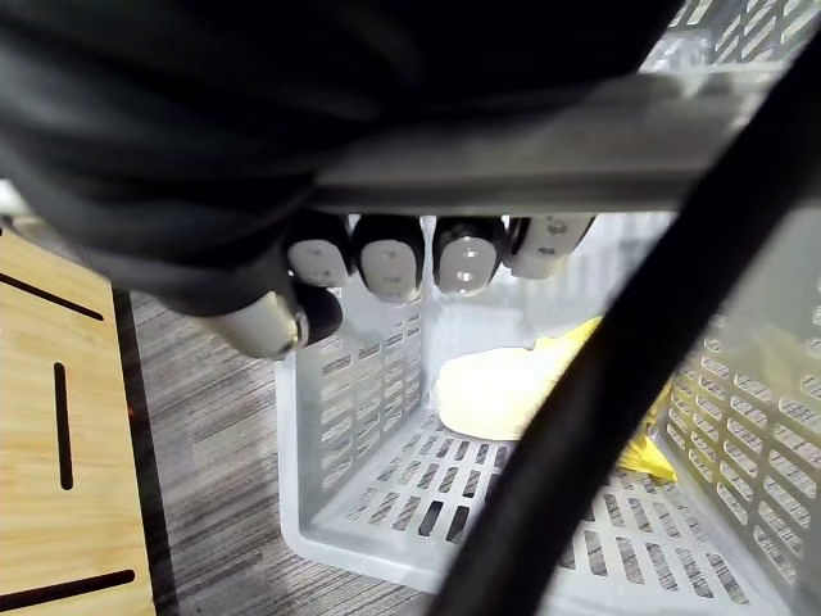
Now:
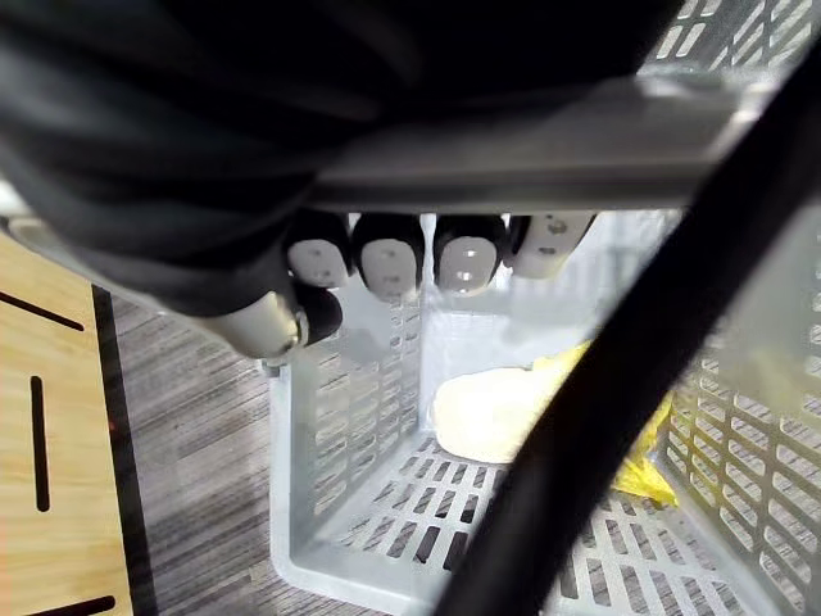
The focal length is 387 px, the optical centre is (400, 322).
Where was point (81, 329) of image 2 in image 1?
[101, 319]
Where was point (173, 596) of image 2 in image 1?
[190, 571]
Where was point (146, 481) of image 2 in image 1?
[164, 464]
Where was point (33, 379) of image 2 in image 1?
[57, 365]
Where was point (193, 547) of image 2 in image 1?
[208, 526]
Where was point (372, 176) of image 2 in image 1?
on the gripper
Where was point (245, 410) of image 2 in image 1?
[256, 396]
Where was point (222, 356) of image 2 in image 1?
hidden
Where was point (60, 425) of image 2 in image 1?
[82, 409]
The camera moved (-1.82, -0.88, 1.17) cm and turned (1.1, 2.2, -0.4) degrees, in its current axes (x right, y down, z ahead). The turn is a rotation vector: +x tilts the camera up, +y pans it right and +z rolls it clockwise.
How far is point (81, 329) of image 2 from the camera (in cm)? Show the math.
Same point in image 1: (101, 319)
Lens distortion: small
Corrected for the turn = (101, 319) rotated by (-1.1, -2.2, 0.4) degrees = (77, 324)
Parallax in y = 324 − 329 = -5 px, too small to triangulate
Depth ≈ 70.9 cm
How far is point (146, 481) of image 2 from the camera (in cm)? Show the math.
Same point in image 1: (164, 464)
Lens distortion: small
Corrected for the turn = (164, 464) rotated by (-1.1, -2.2, 0.4) degrees = (140, 474)
Parallax in y = 474 − 481 = -7 px, too small to triangulate
Depth ≈ 71.3 cm
